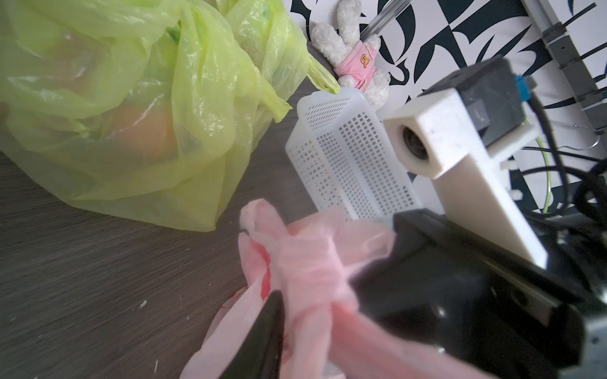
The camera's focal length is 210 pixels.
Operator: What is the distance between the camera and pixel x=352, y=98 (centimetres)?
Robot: 49.1 centimetres
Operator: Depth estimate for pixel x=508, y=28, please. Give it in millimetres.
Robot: 530 millimetres
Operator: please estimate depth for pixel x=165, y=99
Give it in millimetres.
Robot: 141 millimetres
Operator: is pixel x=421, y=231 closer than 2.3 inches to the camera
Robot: No
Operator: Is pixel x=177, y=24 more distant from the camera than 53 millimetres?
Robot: Yes
